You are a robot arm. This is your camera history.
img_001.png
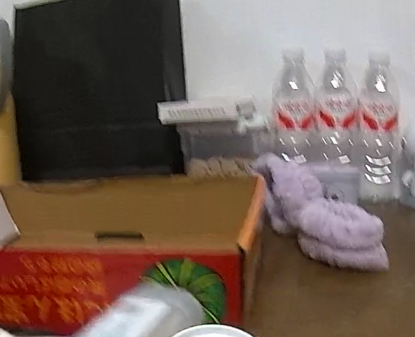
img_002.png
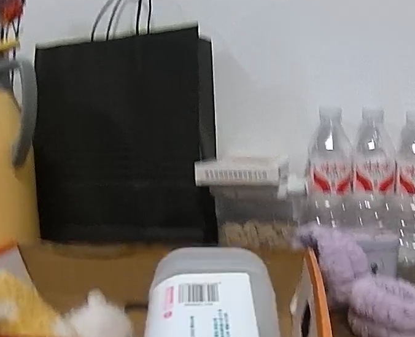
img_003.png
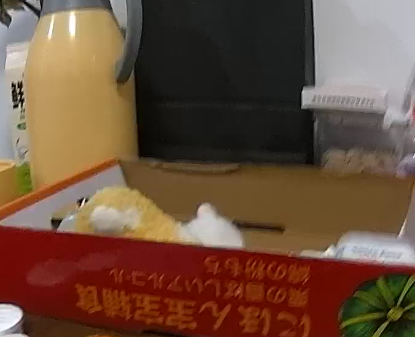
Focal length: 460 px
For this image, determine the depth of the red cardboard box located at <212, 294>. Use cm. About 25.3 cm.
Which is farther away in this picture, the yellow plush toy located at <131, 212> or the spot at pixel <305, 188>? The spot at pixel <305, 188>.
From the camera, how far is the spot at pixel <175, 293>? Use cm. About 26.1 cm.
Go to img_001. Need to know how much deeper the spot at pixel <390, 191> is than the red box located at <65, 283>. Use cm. About 37.0 cm.
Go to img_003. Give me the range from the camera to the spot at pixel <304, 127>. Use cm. About 55.9 cm.
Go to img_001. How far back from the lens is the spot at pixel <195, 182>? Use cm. About 48.1 cm.
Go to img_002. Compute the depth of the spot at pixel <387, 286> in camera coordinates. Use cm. About 38.1 cm.
